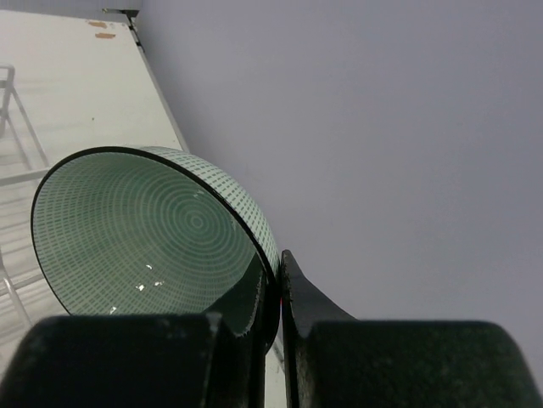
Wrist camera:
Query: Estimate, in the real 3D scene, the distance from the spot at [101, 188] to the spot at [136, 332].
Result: 0.136 m.
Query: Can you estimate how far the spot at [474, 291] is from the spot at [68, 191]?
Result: 0.396 m.
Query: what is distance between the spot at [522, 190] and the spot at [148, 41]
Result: 0.603 m.
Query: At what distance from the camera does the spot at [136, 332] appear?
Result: 0.033 m.
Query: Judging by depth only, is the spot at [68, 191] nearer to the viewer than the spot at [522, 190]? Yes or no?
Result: Yes.
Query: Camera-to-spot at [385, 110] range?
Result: 0.373 m.
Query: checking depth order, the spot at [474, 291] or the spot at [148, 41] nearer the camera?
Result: The spot at [474, 291].
